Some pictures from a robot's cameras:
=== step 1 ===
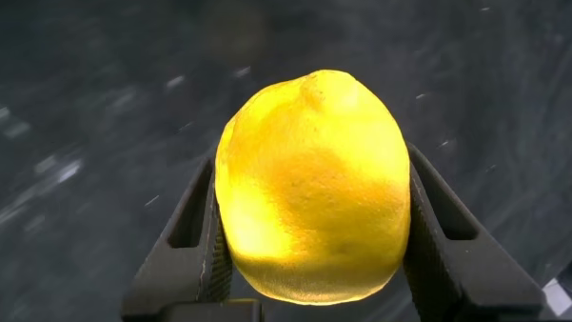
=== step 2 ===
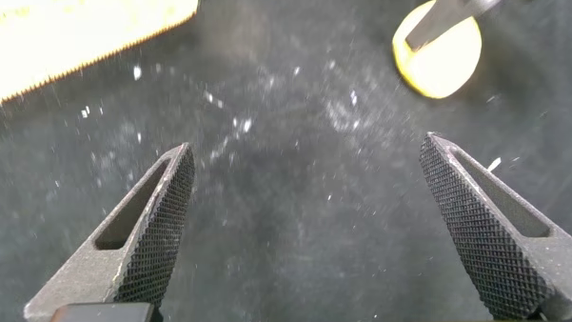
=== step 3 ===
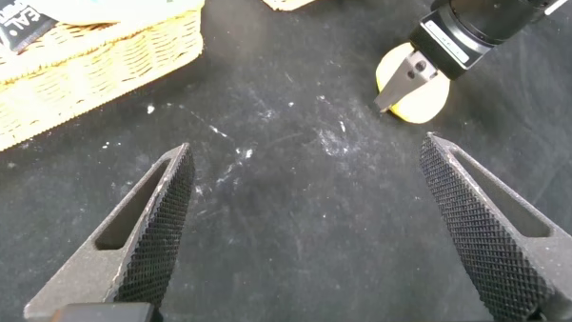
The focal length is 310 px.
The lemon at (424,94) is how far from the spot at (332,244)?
6.7 inches.

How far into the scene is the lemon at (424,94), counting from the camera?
11.8 inches.

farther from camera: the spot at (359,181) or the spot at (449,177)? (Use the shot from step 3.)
The spot at (359,181).

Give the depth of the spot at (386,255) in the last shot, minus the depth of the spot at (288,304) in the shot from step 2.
2.3 inches.

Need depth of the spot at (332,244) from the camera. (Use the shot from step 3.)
10.0 inches.

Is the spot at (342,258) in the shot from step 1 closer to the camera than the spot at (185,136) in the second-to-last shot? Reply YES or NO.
YES.

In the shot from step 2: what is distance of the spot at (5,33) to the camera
6.5 inches.

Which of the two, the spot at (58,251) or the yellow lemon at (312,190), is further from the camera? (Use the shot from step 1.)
The spot at (58,251).

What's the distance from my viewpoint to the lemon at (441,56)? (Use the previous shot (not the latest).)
10.3 inches.

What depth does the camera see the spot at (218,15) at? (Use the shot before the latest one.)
10.3 inches.

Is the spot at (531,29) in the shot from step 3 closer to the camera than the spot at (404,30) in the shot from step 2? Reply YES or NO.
NO.

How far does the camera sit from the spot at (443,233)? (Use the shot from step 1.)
3.1 inches.

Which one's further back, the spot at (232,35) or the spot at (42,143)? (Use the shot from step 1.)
The spot at (232,35).

